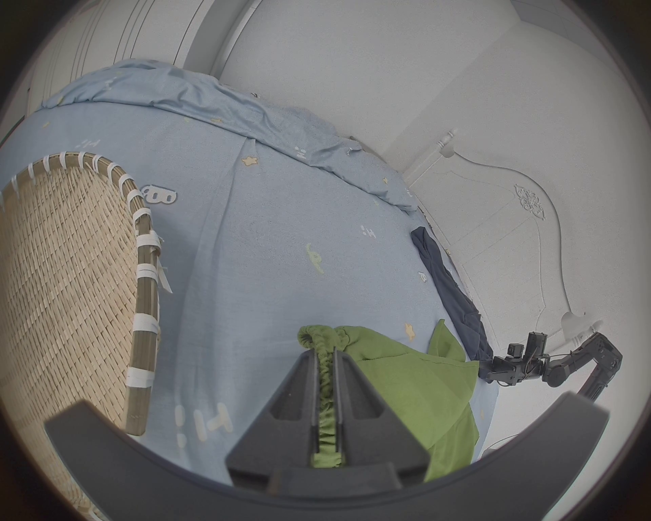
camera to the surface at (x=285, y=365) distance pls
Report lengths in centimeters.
15.5cm.
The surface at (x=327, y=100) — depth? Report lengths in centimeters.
104.8cm.
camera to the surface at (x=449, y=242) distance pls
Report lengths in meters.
0.895m.
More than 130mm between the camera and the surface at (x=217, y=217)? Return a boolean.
True
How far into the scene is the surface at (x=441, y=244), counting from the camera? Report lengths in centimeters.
92.2cm.
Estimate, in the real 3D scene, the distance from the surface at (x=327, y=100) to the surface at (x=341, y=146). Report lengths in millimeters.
968mm.
